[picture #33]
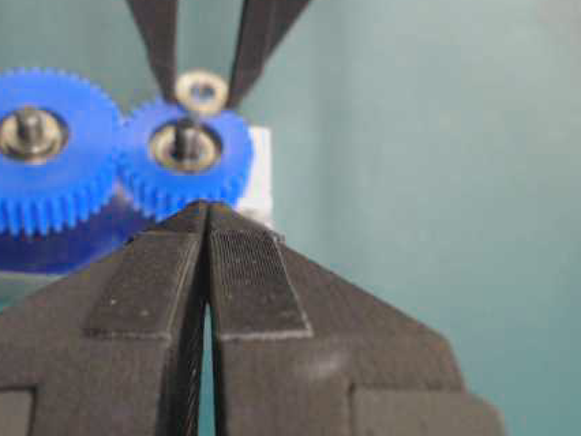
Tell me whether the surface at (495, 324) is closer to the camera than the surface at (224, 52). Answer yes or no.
Yes
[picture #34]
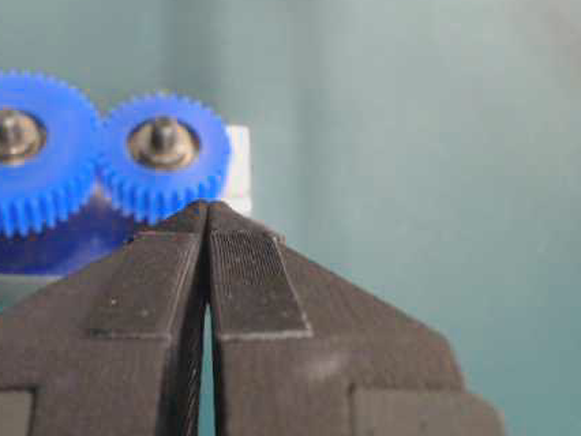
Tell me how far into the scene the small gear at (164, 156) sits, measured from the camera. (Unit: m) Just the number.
0.39
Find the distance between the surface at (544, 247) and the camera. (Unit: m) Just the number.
0.47
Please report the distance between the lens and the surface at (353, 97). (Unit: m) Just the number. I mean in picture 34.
0.52
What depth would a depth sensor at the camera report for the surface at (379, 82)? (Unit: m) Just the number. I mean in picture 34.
0.53
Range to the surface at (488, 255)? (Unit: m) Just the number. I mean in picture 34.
0.46
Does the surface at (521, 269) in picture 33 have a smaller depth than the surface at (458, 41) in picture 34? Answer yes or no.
Yes
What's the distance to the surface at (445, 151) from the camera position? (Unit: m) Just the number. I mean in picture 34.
0.50
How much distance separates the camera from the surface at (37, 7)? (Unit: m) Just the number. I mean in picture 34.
0.53
